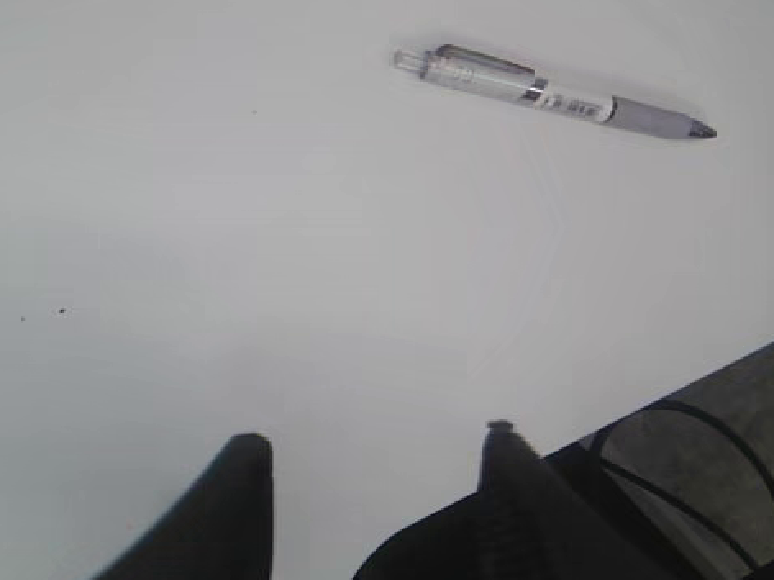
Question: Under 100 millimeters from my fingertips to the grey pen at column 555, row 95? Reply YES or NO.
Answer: NO

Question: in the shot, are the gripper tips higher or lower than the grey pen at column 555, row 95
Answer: lower

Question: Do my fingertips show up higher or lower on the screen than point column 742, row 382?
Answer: lower

